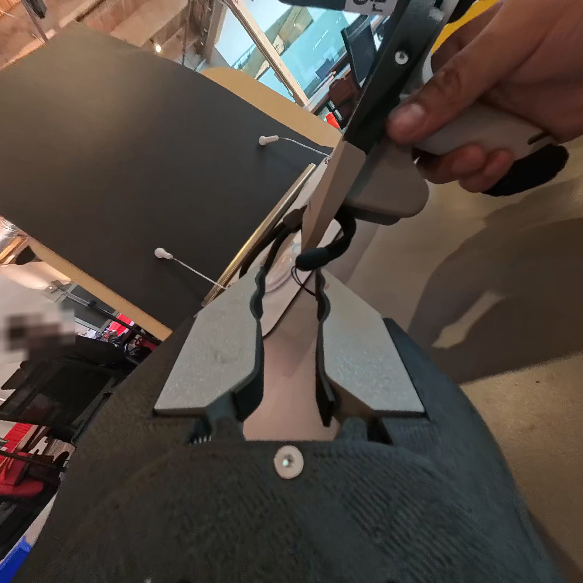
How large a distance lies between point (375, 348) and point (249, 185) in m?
0.263

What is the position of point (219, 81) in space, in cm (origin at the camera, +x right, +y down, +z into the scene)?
(-9.6, -28.2, 32.9)

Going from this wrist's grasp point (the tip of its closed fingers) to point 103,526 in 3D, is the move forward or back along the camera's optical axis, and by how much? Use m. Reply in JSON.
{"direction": "back", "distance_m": 0.111}

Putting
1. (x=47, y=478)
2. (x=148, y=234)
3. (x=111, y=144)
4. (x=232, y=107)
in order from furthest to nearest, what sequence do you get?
1. (x=47, y=478)
2. (x=232, y=107)
3. (x=111, y=144)
4. (x=148, y=234)

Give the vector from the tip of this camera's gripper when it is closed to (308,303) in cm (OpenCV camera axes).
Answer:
(2.1, 2.9, 15.4)

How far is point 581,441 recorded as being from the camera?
10.0 cm

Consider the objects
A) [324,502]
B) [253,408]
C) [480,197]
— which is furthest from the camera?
[480,197]

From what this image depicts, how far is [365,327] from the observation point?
89 millimetres

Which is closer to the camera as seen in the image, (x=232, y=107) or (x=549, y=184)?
(x=549, y=184)

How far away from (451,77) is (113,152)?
335mm

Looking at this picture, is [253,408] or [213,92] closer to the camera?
[253,408]

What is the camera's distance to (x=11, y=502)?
59.38 inches

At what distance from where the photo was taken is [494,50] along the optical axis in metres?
0.107

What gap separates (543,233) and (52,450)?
9.988ft

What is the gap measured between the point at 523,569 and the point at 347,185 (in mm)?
134

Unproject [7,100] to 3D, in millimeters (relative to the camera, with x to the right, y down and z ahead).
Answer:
(-358, -241, 308)

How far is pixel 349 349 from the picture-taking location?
0.080 m

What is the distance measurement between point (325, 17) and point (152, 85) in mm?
6553

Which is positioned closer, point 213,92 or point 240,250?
point 240,250

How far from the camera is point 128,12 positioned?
374.5cm

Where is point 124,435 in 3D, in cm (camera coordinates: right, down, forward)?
(-3.9, 3.4, 5.8)

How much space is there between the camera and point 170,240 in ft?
0.848

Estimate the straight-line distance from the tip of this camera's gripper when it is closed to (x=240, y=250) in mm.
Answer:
125

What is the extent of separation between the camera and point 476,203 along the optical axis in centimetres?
21.6

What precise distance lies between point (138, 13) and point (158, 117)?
5.904 m

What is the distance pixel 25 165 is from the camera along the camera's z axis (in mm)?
273

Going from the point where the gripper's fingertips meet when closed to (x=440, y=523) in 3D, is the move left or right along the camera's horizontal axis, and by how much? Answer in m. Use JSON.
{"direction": "right", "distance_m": 0.026}
